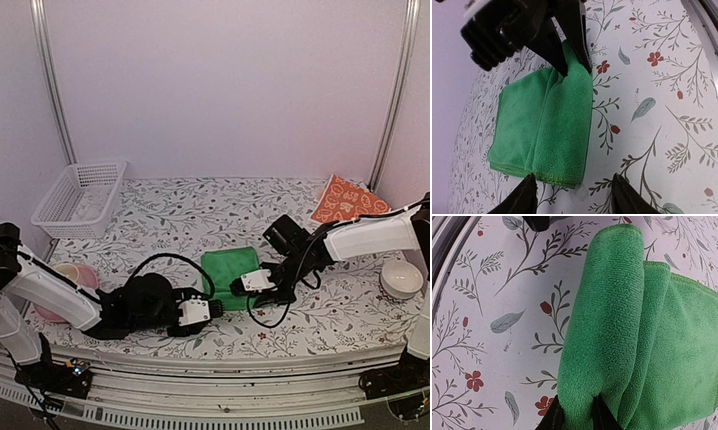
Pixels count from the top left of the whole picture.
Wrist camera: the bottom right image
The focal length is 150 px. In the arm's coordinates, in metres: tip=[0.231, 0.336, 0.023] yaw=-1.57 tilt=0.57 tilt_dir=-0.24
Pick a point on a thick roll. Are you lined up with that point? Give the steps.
Thick roll: at (610, 318)
Spot straight below the gripper: (577, 399)
Offset right in the picture ~ 0.016 m
Offset up in the picture ~ 0.052 m
Picture right, in the arm's axes = (cos(yaw), sin(yaw)) = (cos(-1.57), sin(-1.57)) = (0.001, -1.000)
Picture up, in the arm's axes = (-sin(yaw), cos(yaw)) = (1.000, 0.001)
Move = offset right * picture right + offset up * picture up = 0.016 * (0.001, -1.000) + 0.052 * (1.000, 0.001) = (0.052, -0.016) m
Target = tip + move = (0.231, 0.336) + (0.052, -0.016) = (0.283, 0.320) m
Distance to move = sqrt(0.052**2 + (-0.016)**2) = 0.054 m
Lined up (within 0.02 m)? 0.054 >= 0.02, so no
